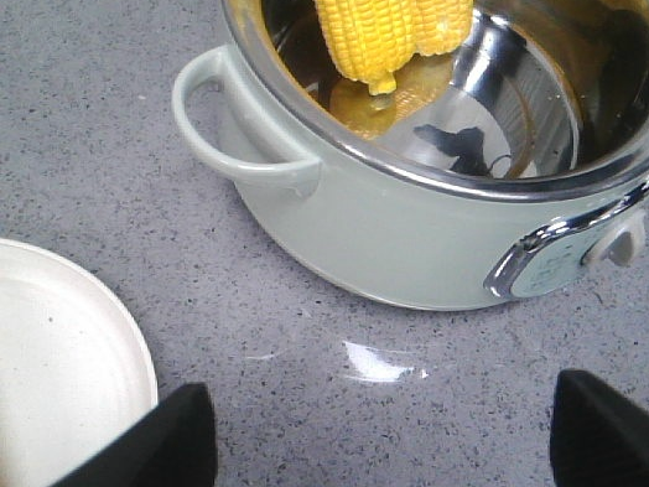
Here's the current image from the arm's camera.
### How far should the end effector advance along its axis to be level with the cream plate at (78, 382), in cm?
Around 16.1cm forward.

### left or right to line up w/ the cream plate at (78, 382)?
For the cream plate at (78, 382), it's left.

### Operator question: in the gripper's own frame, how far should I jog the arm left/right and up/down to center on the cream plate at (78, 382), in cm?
Shift 14.8cm left and 9.5cm down.

